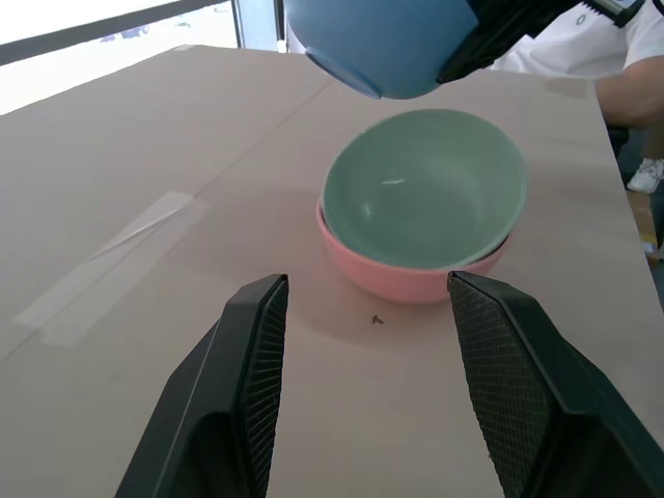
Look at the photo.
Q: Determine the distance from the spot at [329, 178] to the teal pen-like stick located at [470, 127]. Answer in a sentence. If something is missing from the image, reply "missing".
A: missing
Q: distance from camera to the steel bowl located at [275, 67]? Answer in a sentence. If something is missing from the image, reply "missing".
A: missing
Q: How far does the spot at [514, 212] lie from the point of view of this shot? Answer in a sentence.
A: The spot at [514, 212] has a depth from the camera of 9.9 inches.
